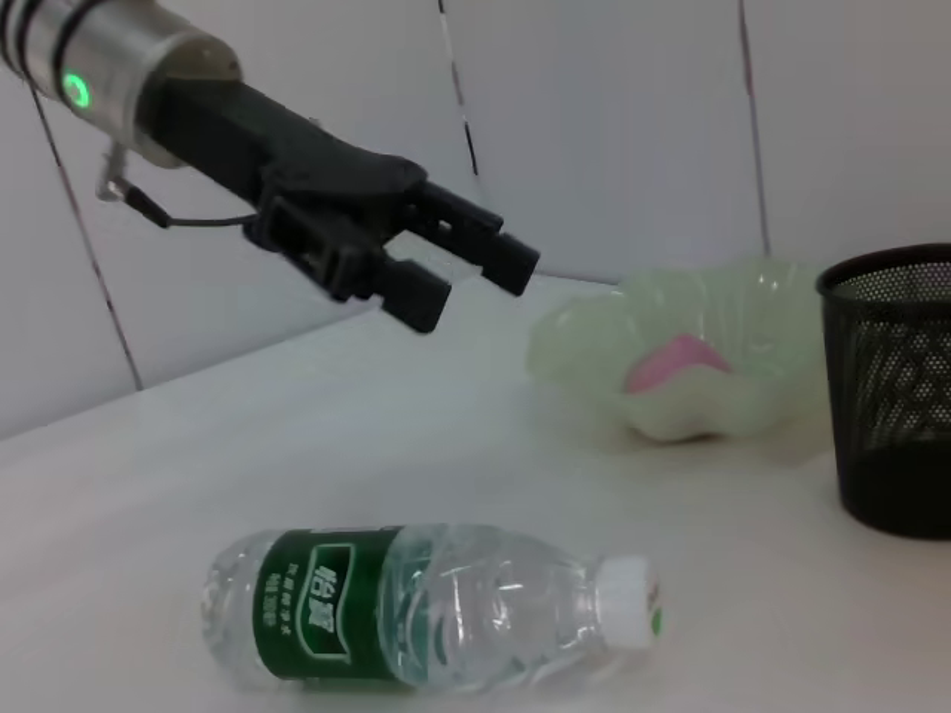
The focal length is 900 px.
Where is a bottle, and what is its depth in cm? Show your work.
Position in the image: (431, 608)
Edge pixels: (202, 608), (660, 608)
Size in the image = 660 − 202 = 458 px
Real size ≈ 17.8 cm
Depth = focal length × real size / size in the image = 900 × 17.8 / 458 = 35.0 cm
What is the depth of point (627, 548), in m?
0.41
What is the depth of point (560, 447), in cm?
53.3
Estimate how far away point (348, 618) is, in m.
0.33
